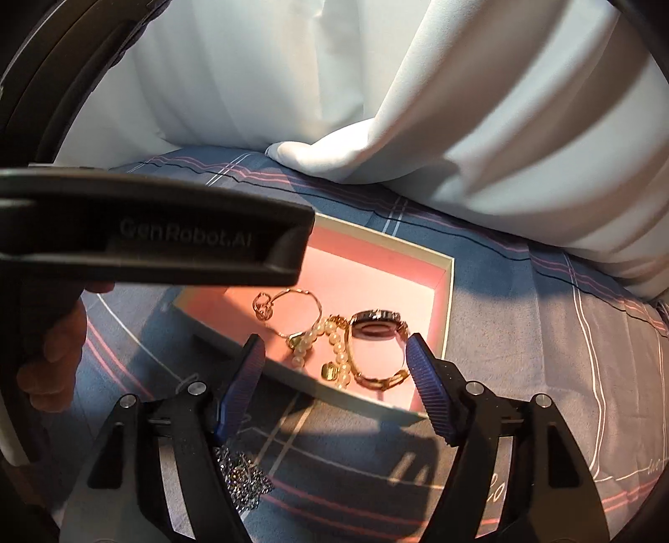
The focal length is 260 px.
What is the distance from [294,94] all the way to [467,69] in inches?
10.61

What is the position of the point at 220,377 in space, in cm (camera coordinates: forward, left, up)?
(7.9, 4.0, -3.8)

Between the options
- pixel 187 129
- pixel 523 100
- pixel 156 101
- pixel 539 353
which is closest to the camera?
pixel 523 100

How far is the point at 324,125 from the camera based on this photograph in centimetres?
35.9

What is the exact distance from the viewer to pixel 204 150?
480 millimetres

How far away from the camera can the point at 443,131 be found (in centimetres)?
19.5

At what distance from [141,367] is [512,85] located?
397mm

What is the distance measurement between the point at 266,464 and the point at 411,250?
219 millimetres

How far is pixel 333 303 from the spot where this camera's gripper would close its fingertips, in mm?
109

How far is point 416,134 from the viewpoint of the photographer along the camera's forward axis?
20.6 centimetres

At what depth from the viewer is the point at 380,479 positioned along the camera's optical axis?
0.133 meters

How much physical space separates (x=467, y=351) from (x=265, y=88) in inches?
16.84

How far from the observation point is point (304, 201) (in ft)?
1.132

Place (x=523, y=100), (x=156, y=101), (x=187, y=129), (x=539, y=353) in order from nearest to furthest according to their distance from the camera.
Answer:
(x=523, y=100), (x=539, y=353), (x=156, y=101), (x=187, y=129)

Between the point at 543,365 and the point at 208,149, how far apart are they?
679 millimetres

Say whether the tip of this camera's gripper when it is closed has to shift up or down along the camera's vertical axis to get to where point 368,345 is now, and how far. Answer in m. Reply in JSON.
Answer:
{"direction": "down", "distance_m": 0.027}

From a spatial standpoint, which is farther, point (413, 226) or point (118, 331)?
point (413, 226)

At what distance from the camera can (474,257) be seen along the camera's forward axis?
0.930 feet

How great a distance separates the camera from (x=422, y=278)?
0.828 feet

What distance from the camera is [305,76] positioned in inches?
11.49

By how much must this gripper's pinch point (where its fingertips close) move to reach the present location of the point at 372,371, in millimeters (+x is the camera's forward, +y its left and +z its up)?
(66, -30, -46)

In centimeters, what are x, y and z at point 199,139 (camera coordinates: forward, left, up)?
(47.3, 30.8, 29.9)

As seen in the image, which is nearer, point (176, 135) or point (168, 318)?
point (168, 318)

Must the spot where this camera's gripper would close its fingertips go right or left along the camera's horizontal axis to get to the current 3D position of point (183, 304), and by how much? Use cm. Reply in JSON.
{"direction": "left", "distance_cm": 11.9}

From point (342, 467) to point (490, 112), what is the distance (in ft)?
1.002

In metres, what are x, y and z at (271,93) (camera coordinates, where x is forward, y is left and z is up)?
(0.316, 0.094, 0.270)
